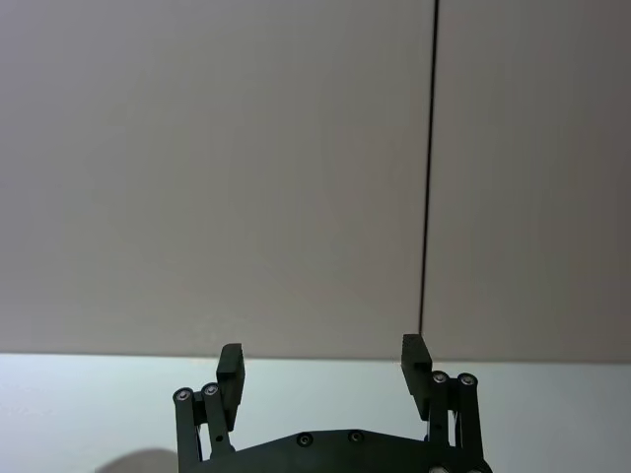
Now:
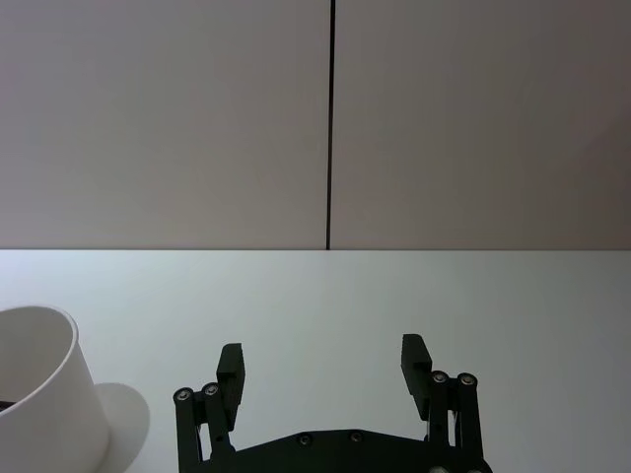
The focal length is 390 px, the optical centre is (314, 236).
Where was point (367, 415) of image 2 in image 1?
out of view
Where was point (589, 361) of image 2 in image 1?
out of view
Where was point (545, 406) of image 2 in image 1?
out of view
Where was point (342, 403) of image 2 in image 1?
out of view
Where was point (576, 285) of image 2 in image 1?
out of view
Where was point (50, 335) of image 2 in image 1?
out of view
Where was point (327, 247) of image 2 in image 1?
hidden
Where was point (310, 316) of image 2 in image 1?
out of view
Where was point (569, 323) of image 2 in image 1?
out of view
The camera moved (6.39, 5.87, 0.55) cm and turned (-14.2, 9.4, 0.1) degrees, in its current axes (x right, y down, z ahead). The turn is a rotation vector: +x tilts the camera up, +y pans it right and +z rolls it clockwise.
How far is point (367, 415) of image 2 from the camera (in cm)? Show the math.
Same point in image 1: out of view, so can't triangulate
Depth ≈ 32.3 cm
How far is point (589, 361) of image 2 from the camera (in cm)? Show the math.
Same point in image 1: out of view, so can't triangulate
Depth ≈ 36.3 cm
